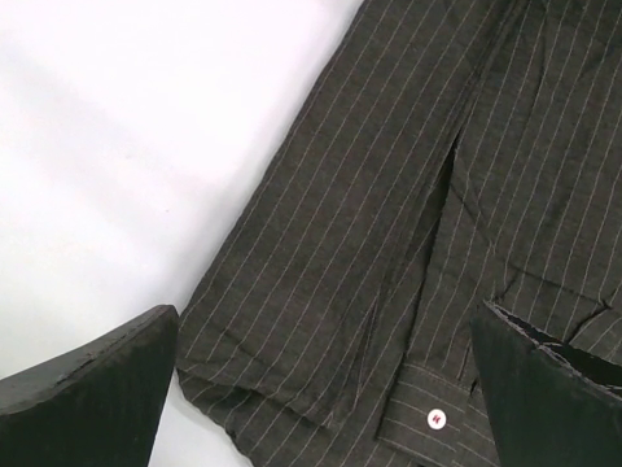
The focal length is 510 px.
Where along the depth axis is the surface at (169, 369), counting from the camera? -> 14.1 cm
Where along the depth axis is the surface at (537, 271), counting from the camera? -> 30.9 cm
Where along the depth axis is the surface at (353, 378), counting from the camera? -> 29.7 cm
